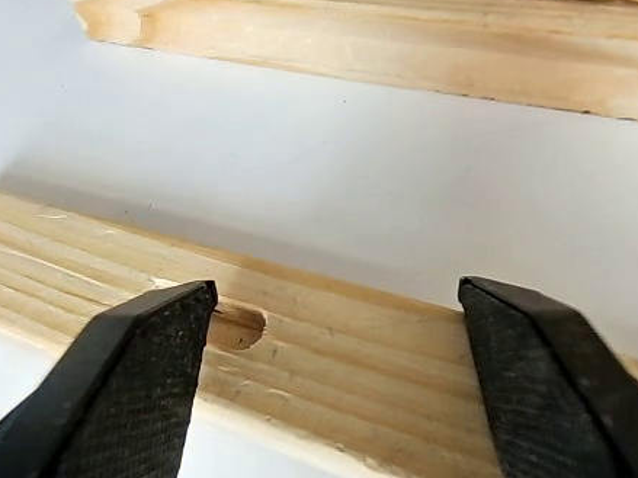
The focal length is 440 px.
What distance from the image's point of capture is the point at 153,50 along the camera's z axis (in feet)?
0.701

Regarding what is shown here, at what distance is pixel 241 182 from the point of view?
0.160 meters

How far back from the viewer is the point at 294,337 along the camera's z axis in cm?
10.3

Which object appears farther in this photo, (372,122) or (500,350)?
(372,122)

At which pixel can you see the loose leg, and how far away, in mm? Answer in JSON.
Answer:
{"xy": [19, 263], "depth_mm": 131}

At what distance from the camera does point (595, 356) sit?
61mm

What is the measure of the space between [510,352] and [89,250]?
11.5cm

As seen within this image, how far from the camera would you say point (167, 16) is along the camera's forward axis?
19.6 cm

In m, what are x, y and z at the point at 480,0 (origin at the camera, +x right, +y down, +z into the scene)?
(0.054, -0.080, 0.152)

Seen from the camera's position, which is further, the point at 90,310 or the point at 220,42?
the point at 220,42

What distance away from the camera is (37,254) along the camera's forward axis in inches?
5.16

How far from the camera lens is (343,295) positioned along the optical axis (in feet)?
0.353

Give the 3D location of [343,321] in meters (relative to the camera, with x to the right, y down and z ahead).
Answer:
(0.006, 0.020, 0.104)

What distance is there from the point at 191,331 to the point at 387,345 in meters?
0.044

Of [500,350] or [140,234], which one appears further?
[140,234]

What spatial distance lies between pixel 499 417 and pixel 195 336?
0.057 m

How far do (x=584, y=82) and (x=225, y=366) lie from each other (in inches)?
5.70

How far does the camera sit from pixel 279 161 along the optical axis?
163 millimetres
